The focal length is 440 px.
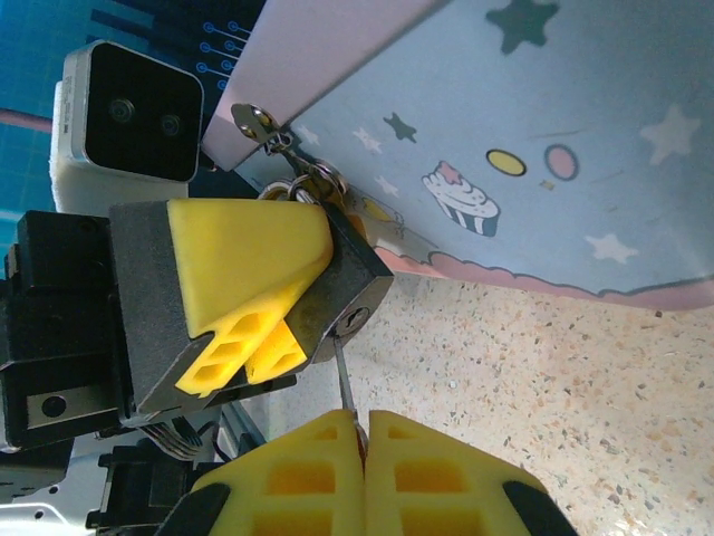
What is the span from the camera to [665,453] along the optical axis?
0.397ft

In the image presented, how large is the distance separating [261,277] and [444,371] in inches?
5.55

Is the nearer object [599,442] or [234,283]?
[234,283]

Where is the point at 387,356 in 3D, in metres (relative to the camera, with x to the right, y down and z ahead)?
(0.018, 0.052, 0.269)

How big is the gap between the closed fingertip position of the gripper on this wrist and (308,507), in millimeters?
35

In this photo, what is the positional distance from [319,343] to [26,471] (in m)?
0.200

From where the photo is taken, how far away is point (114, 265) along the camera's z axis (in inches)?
5.46

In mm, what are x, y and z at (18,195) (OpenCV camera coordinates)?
(-504, -113, 639)

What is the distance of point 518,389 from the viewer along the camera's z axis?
0.173 metres

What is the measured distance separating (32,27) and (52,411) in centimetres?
77.6

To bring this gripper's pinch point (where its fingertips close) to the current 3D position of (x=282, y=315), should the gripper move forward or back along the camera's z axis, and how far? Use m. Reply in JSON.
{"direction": "forward", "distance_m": 0.022}

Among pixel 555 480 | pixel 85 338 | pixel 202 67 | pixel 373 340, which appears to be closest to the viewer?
pixel 85 338

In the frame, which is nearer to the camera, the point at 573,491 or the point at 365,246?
the point at 365,246

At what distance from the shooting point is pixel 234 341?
0.113 metres

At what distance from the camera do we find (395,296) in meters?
0.273

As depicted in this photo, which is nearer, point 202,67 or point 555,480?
point 555,480

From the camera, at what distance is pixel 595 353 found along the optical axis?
0.476 ft

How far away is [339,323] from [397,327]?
0.524 feet

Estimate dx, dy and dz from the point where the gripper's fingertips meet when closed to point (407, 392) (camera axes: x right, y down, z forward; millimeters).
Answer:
(26, 32, 150)

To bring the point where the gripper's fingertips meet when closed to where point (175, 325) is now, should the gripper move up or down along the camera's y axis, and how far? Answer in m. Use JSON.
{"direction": "up", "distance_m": 0.022}

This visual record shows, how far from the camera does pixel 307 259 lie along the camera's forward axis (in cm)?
10.3

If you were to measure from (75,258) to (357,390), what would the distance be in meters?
0.205

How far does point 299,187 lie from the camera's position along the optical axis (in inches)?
4.73

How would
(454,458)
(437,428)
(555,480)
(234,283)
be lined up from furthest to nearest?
(437,428), (555,480), (234,283), (454,458)

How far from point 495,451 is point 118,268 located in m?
0.155

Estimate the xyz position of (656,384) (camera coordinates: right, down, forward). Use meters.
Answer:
(0.087, 0.033, 0.126)

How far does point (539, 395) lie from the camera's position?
16.3 centimetres
